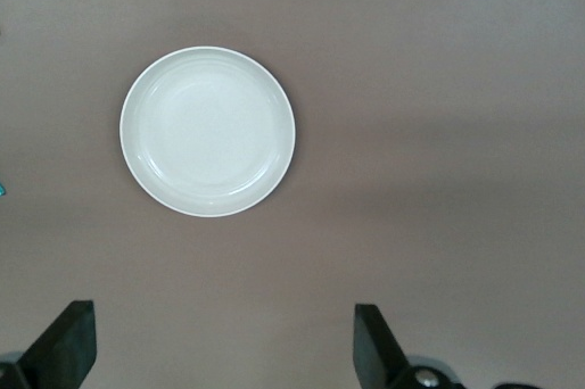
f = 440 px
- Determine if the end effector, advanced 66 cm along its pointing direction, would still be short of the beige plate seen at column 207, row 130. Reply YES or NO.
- NO
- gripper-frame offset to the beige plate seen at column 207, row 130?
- left: 4.5 cm, up: 4.5 cm, forward: 36.2 cm
